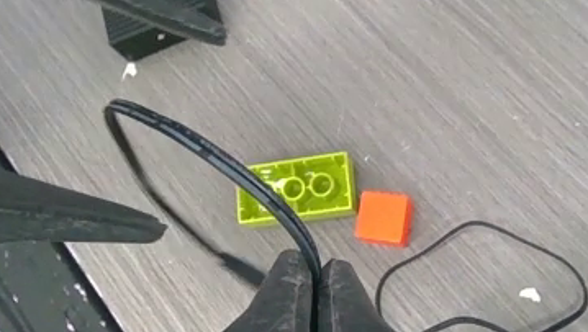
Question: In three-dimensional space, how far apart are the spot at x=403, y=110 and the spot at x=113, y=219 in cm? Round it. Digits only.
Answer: 24

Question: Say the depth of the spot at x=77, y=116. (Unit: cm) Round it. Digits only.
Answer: 46

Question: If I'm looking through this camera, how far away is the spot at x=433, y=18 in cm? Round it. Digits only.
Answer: 41

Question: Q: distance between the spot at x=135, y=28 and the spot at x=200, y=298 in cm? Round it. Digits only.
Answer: 17

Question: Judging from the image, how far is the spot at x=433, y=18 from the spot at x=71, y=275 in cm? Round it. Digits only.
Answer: 27

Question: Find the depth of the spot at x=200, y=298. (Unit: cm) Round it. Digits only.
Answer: 41

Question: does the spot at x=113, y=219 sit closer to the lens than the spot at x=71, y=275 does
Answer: Yes

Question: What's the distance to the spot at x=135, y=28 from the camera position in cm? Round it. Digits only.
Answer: 44

